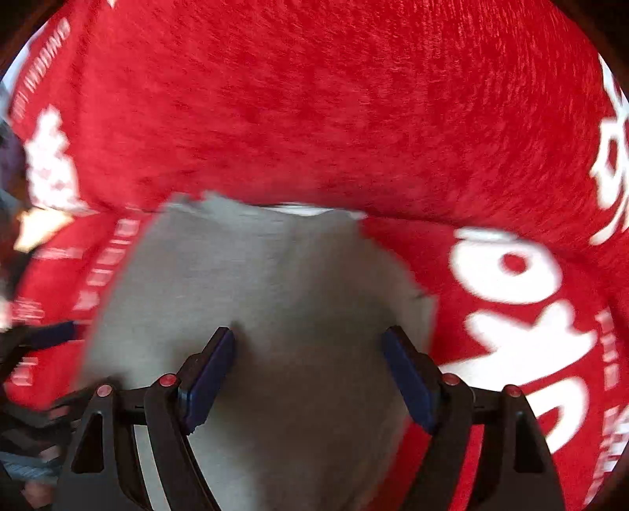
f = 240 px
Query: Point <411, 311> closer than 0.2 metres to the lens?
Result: yes
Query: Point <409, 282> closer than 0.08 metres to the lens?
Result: no
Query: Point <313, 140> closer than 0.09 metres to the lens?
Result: no
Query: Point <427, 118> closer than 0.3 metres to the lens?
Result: yes
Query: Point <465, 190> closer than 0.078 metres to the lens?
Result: no
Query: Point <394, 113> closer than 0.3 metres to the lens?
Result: yes
